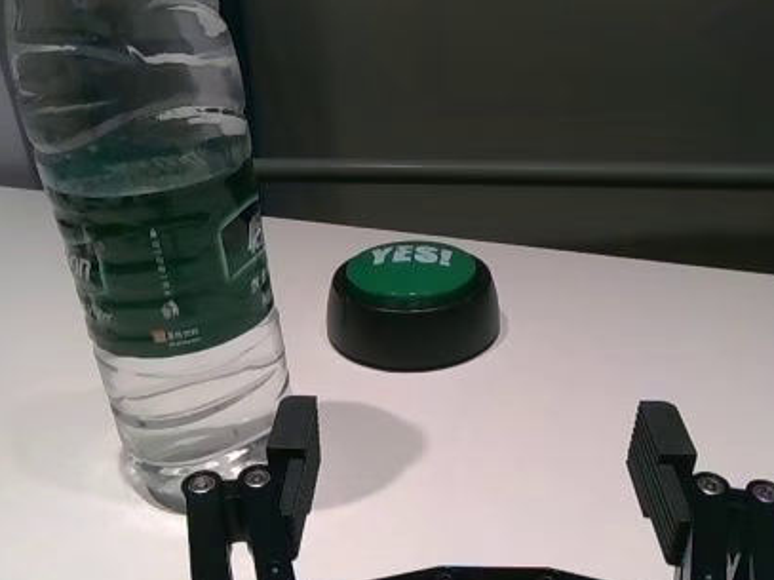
Could you tell me whether the low black-and-green round button at column 411, row 301 would fit into a gap 170 millimeters wide? Return a boolean.
Answer:
True
In terms of depth, which comes first from the camera: the bottle at column 128, row 90 or the low black-and-green round button at column 411, row 301?
Answer:
The bottle.
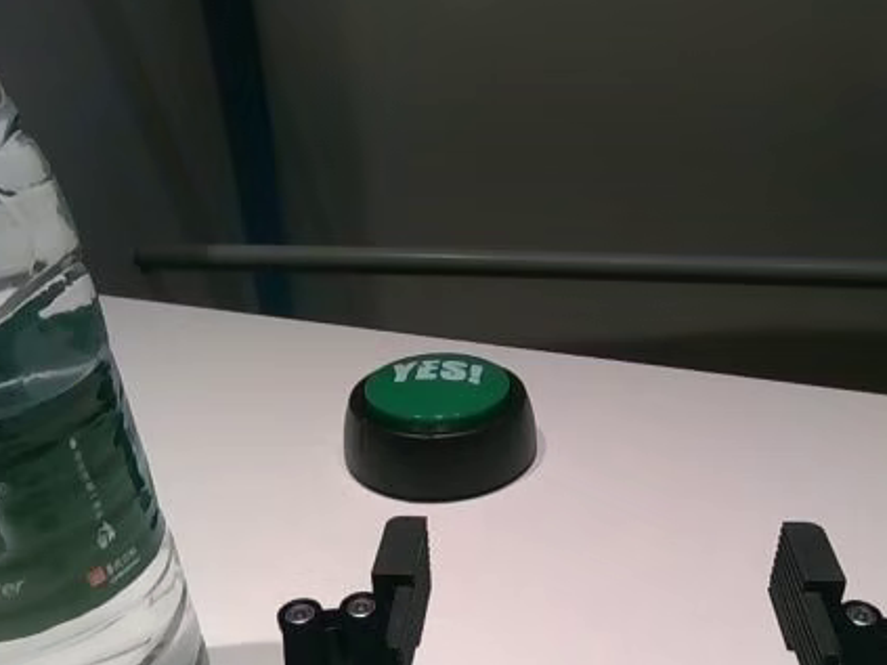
In terms of depth, which comes first from the camera: the low black-and-green round button at column 439, row 431 or the bottle at column 28, row 577?
Answer:
The bottle.
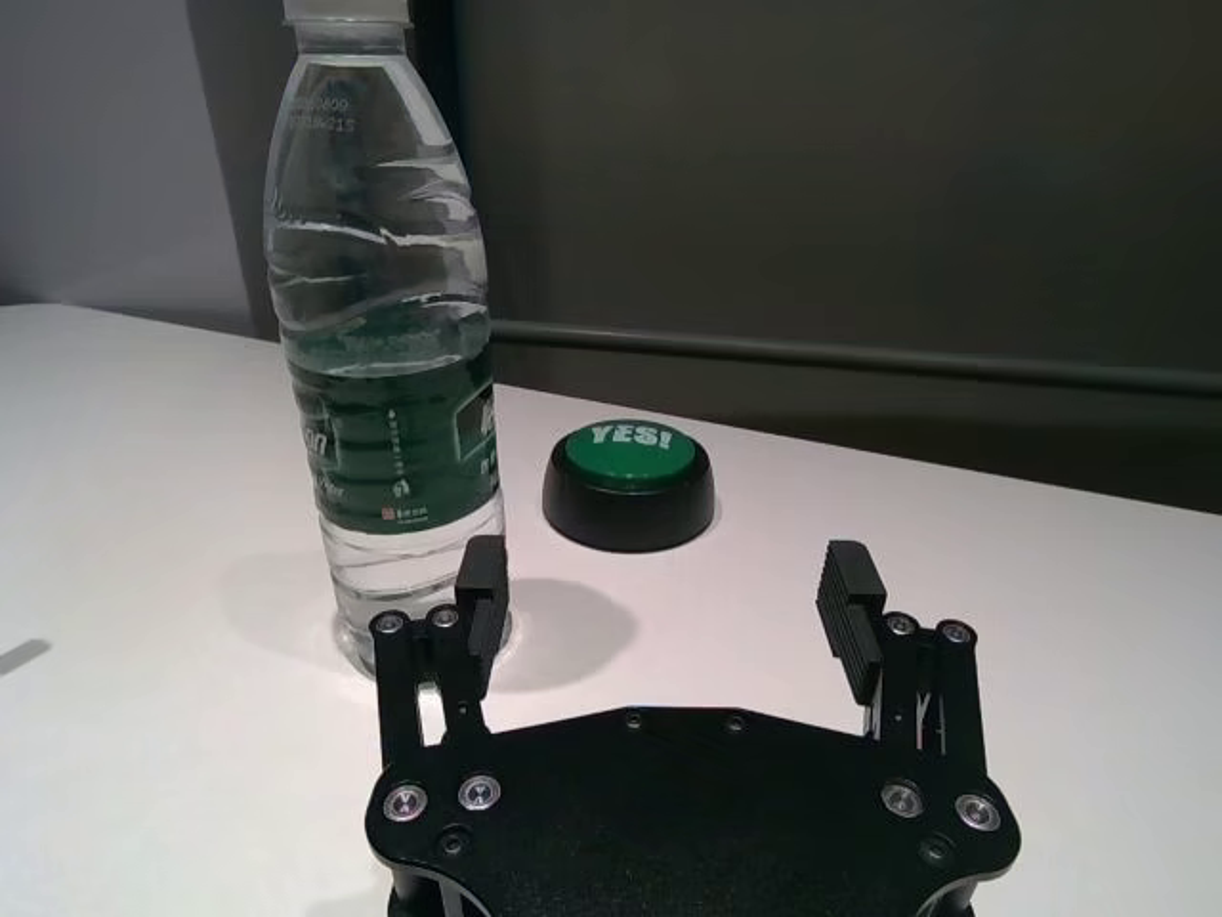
In terms of depth, which comes first from the camera: the low black-and-green round button at column 631, row 482 or the bottle at column 371, row 228?
Answer:
The bottle.
